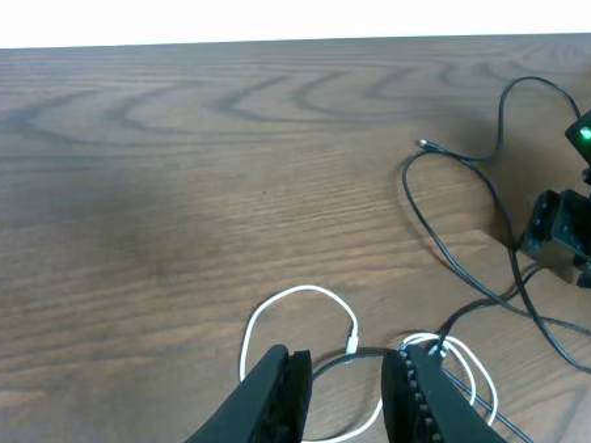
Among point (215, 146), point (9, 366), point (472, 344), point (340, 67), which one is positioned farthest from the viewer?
point (340, 67)

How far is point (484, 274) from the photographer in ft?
1.527

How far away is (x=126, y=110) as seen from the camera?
0.467 metres

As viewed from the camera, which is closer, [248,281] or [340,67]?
[248,281]

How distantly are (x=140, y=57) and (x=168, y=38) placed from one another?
42mm

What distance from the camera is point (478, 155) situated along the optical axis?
55.4 cm

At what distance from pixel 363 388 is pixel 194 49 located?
42.8cm

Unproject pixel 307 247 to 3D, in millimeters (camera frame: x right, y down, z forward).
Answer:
(13, 26, 435)

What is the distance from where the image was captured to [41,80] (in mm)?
462

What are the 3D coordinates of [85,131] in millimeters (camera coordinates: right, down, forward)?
(-204, -89, 445)

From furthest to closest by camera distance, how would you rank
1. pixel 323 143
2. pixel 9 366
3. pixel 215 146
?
pixel 323 143 > pixel 215 146 > pixel 9 366

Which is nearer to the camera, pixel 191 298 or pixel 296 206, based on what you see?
pixel 191 298

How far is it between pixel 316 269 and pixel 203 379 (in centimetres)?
14.2

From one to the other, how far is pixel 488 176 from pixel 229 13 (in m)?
0.382

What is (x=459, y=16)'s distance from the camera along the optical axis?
638mm

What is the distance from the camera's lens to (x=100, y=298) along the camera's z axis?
1.226 feet

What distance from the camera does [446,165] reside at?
0.531 m

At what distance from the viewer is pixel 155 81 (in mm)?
492

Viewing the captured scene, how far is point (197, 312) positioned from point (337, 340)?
0.129 m

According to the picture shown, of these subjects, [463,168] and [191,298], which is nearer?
[191,298]

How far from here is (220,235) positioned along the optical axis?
1.385 feet

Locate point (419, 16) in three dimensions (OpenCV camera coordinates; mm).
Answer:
(186, -306, 613)

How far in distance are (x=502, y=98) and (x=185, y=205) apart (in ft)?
1.631
